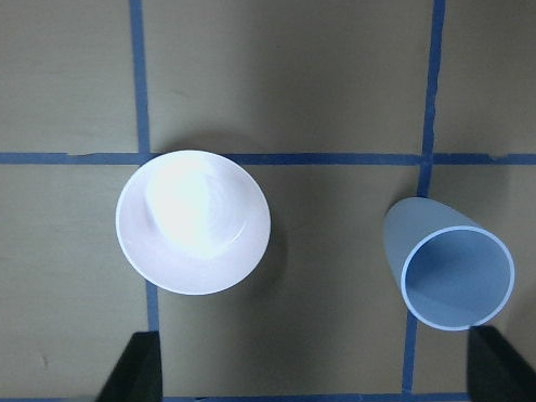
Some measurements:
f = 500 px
Query: how far away is the cup near 453,270 from the camera in this shot
a. 69.8 centimeters
b. 26.0 centimeters
c. 42.6 centimeters
d. 114.5 centimeters
Result: c. 42.6 centimeters
Query: Which way to the cup near 453,270 from the tool tip, left or right?
a. right
b. left
Result: a. right
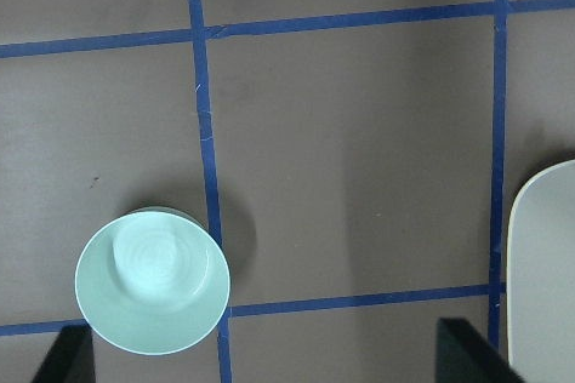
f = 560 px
Query: how far away is the mint-green bowl near 151,276 from the camera in this shot
a. 417.6 centimeters
b. 98.2 centimeters
c. 47.6 centimeters
d. 202.5 centimeters
Result: c. 47.6 centimeters
Query: Which way to the mint-green bowl near 151,276 from the tool tip, left or right?
a. right
b. left
Result: b. left
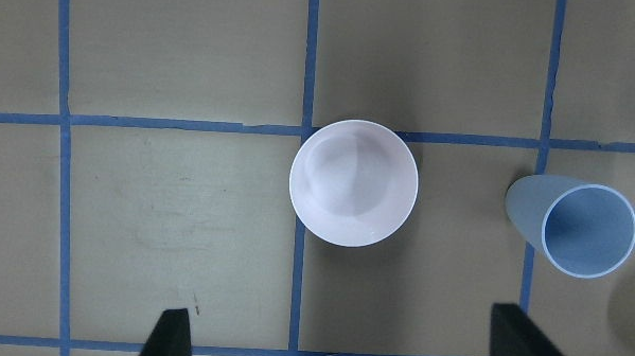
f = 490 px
Query: how far away is the cup near 575,220 from the camera in this shot
a. 46.7 centimeters
b. 21.3 centimeters
Result: a. 46.7 centimeters
Query: Which way to the cup near 575,220 from the tool tip, left or right?
a. right
b. left
Result: a. right
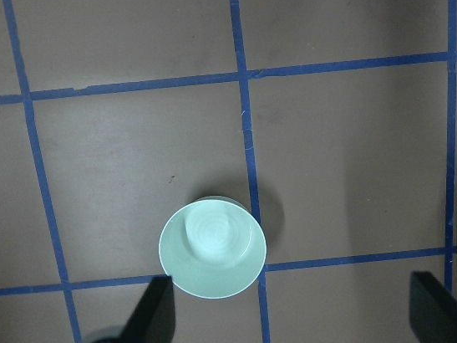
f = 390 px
Query: how far away is the mint-green bowl near 211,243 from the camera in this shot
a. 25.6 centimeters
b. 47.4 centimeters
Result: b. 47.4 centimeters
Query: Which way to the mint-green bowl near 211,243 from the tool tip, left or right?
a. left
b. right
Result: a. left
